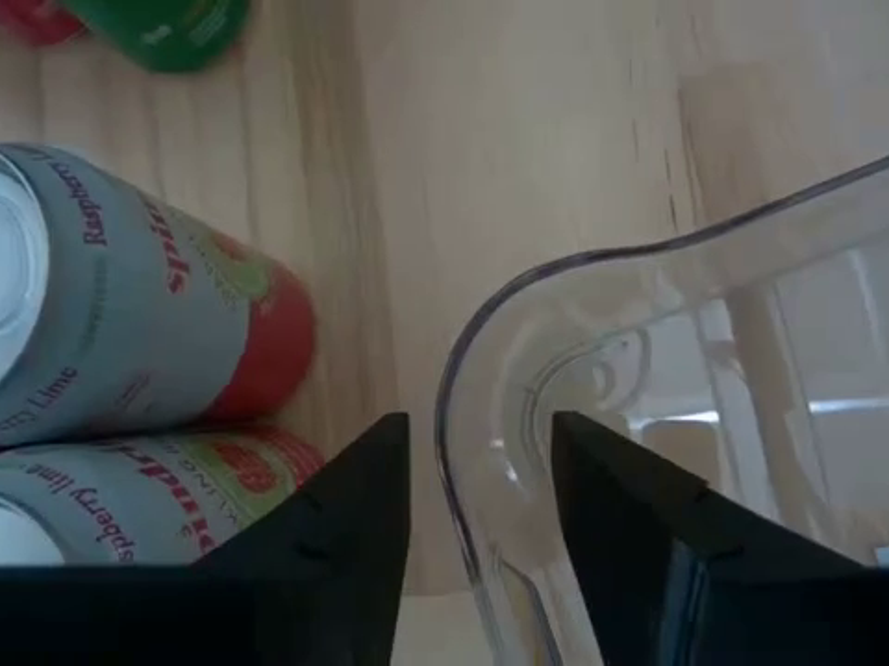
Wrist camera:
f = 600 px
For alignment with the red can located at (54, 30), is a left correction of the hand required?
yes
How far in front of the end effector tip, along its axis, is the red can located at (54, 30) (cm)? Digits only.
17.8
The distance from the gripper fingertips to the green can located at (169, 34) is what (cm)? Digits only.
20.2
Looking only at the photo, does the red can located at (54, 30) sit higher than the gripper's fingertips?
yes
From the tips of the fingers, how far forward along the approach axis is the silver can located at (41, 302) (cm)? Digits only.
0.8
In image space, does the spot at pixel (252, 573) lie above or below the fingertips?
below
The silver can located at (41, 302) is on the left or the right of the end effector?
left
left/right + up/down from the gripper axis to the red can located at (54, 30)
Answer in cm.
left 16.2, then up 9.2
